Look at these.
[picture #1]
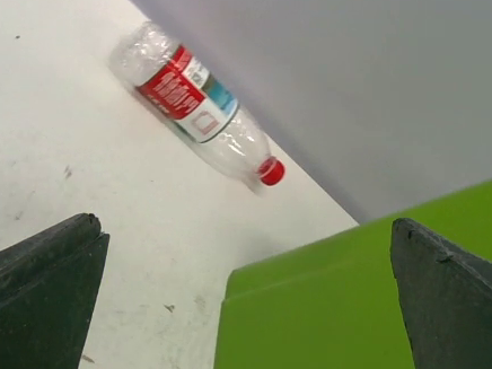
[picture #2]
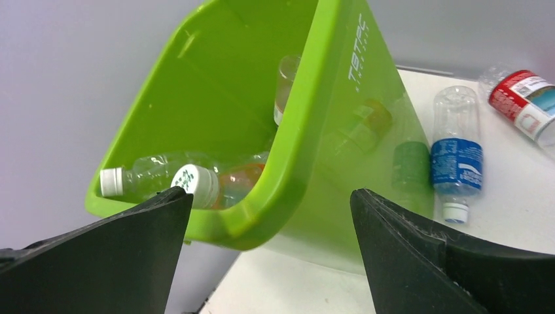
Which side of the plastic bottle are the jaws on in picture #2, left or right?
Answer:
Left.
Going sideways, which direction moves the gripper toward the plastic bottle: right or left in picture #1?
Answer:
Left.
